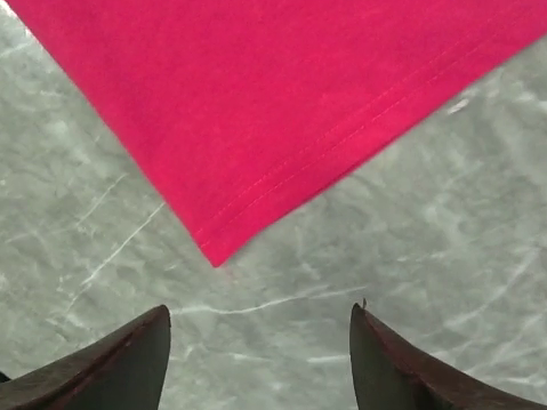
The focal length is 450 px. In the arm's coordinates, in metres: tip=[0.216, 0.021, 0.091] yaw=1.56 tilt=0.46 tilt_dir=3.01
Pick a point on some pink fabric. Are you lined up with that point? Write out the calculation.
Pink fabric: at (246, 97)
Where the gripper would land: (255, 228)
Gap right in the picture ≈ -0.003 m
Gap up in the picture ≈ 0.063 m
Picture right, in the arm's axes = (cos(yaw), sin(yaw)) = (cos(1.56), sin(1.56)) = (0.011, 1.000)
Picture up, in the arm's axes = (-sin(yaw), cos(yaw)) = (-1.000, 0.011)
Move = gap right × picture right + gap up × picture up = -0.003 × (0.011, 1.000) + 0.063 × (-1.000, 0.011) = (-0.063, -0.002) m
New position = tip + move = (0.216, 0.021) + (-0.063, -0.002) = (0.153, 0.019) m
Distance to move = √((-0.063)² + (-0.002)²) = 0.063 m
Lined up (within 0.02 m)? 0.063 ≥ 0.02, so no
